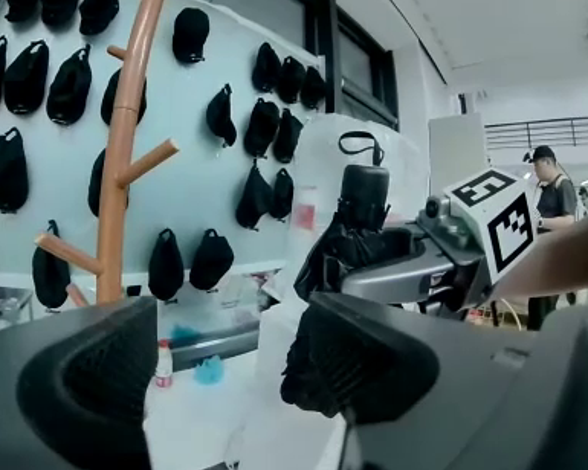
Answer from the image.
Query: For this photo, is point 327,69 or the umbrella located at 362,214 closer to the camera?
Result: umbrella located at 362,214
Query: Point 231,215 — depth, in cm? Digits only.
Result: 96.4
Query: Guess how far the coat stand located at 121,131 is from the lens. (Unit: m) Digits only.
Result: 0.202
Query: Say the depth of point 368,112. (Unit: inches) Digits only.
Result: 61.8
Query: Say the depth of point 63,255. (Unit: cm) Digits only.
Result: 16.6
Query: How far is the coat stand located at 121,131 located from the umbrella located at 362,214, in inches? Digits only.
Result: 10.9
